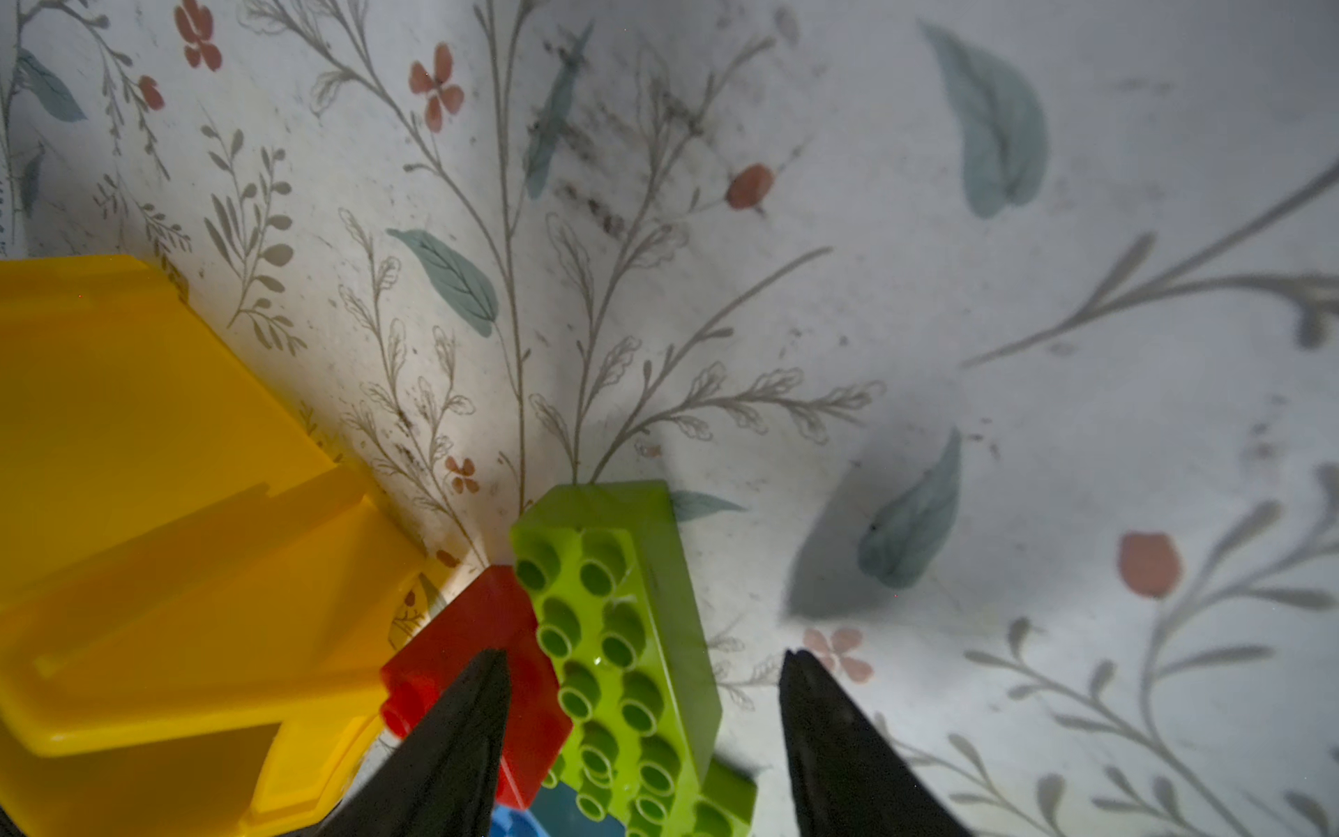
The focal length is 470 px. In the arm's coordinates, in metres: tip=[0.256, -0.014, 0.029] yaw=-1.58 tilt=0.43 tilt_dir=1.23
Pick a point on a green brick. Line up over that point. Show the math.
Green brick: pixel (616, 616)
Where the gripper would land: (658, 667)
Error right in the picture ≈ -0.009 m
Error up in the picture ≈ 0.010 m
Picture right, in the arm's axes = (cos(yaw), sin(yaw)) = (cos(-1.58), sin(-1.58)) = (-0.009, -1.000)
Picture up, in the arm's axes = (-sin(yaw), cos(yaw)) = (1.000, -0.009)
Move = error right · picture right + error up · picture up = -0.009 · (-0.009, -1.000) + 0.010 · (1.000, -0.009) = (0.010, 0.009) m
Goal = tip + move = (0.256, -0.014) + (0.010, 0.009) = (0.266, -0.005) m
Length of the move = √(0.010² + 0.009²) = 0.013 m
Lined up already (within 0.02 m)? 0.013 < 0.02, so yes
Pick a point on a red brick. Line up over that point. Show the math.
Red brick: pixel (471, 637)
Where the gripper would land: (658, 667)
Error right in the picture ≈ -0.047 m
Error up in the picture ≈ -0.007 m (measured in the arm's xy plane; from this camera angle, the point appears above the landing spot)
Picture right, in the arm's axes = (cos(yaw), sin(yaw)) = (cos(-1.58), sin(-1.58)) = (-0.009, -1.000)
Picture up, in the arm's axes = (-sin(yaw), cos(yaw)) = (1.000, -0.009)
Move = error right · picture right + error up · picture up = -0.047 · (-0.009, -1.000) + (-0.007) · (1.000, -0.009) = (-0.007, 0.047) m
Goal = tip + move = (0.256, -0.014) + (-0.007, 0.047) = (0.249, 0.033) m
Length of the move = √((-0.007)² + 0.047²) = 0.048 m
Lined up already (within 0.02 m)? 0.048 ≥ 0.02, so no
